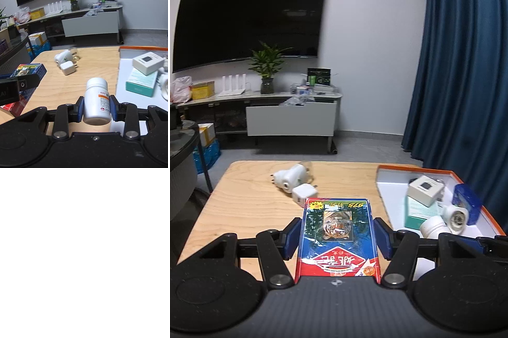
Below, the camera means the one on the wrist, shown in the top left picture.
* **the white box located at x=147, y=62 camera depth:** 0.292 metres
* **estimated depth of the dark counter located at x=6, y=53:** 0.517 metres
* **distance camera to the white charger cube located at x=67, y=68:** 0.381 metres
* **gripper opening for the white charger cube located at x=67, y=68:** 0.043 metres
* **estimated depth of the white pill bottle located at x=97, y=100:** 0.119 metres
